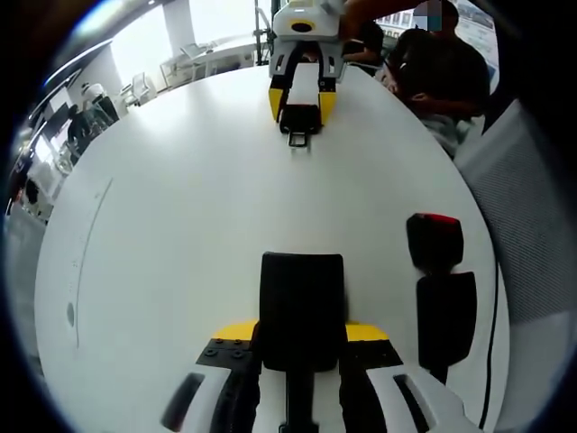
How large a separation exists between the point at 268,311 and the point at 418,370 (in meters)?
0.13

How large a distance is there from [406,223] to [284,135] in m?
0.17

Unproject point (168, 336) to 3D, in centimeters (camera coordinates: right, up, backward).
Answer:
(-10.9, -9.0, -11.4)

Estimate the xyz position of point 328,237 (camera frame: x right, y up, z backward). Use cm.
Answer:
(2.5, -0.6, -15.3)

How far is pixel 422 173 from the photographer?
0.19 m

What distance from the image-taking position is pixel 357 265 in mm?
142

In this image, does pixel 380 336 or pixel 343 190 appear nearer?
pixel 380 336

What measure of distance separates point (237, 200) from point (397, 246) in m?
0.15

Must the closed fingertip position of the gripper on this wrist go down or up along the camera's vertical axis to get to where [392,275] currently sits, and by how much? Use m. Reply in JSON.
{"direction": "up", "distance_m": 0.022}

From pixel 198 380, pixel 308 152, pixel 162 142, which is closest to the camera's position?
pixel 198 380

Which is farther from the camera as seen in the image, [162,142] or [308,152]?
[162,142]

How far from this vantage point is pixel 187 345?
0.11 m

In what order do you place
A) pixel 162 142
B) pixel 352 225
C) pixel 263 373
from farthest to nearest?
pixel 162 142
pixel 352 225
pixel 263 373

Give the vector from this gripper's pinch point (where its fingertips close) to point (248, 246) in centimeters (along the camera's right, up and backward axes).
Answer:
(-4.4, 4.5, -3.6)

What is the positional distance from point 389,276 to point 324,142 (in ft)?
0.54

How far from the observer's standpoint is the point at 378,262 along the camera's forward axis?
0.14 metres

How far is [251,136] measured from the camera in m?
0.22

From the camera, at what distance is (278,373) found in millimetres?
107

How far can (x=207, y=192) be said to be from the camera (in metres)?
0.18

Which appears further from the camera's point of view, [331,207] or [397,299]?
[331,207]

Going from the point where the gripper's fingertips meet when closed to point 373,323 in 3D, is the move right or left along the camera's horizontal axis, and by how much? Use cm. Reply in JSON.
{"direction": "right", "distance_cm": 5.3}

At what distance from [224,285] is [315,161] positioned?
150 millimetres

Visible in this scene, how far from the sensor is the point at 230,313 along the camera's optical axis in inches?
5.00

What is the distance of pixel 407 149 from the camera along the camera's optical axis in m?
0.21

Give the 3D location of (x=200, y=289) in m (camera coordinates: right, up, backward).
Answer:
(-0.079, -0.048, -0.135)

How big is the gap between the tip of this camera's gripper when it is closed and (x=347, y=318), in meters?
0.03

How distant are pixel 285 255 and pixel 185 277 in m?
0.10
